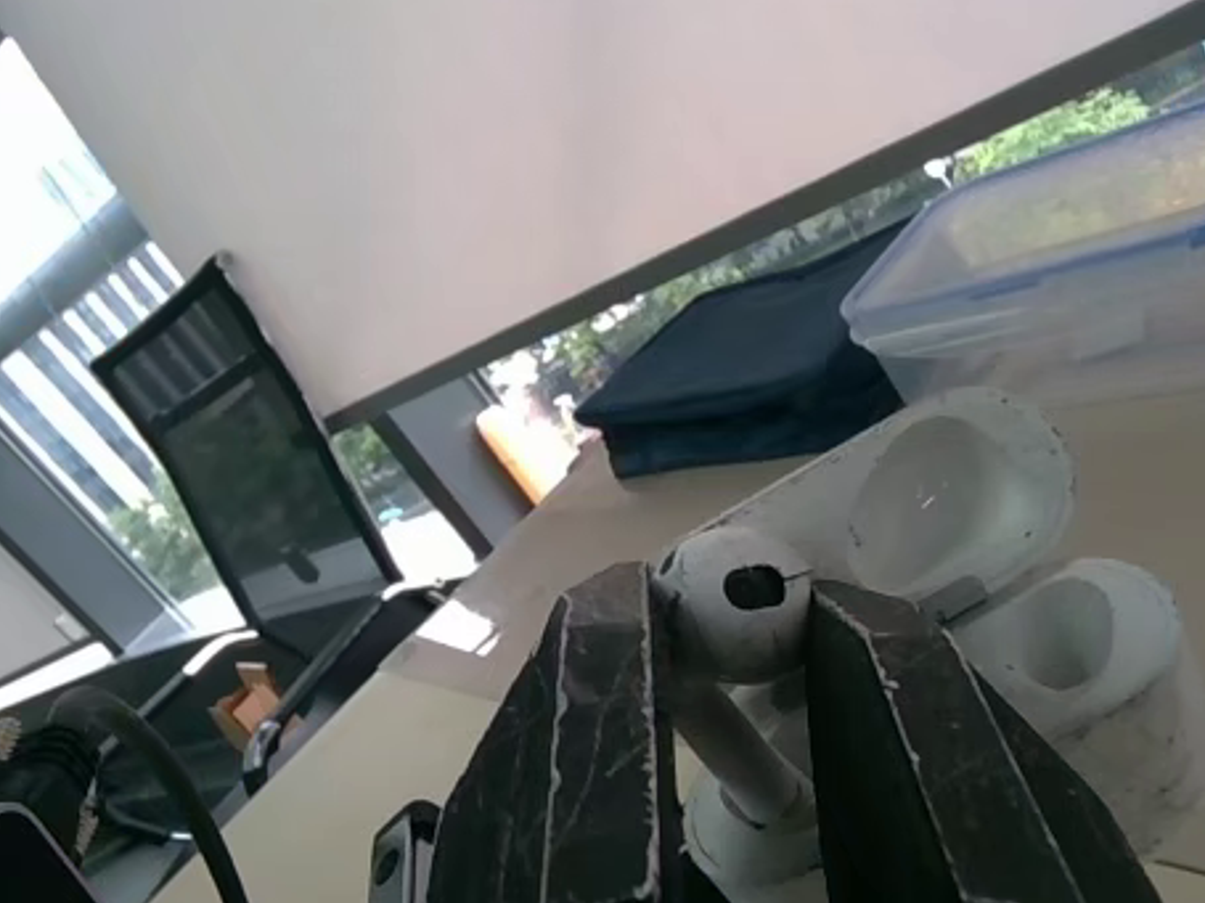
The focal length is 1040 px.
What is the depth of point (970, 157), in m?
0.819
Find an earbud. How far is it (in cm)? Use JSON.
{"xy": [729, 613], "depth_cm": 9.6}
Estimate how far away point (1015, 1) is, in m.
0.724
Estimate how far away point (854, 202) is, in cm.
87.8
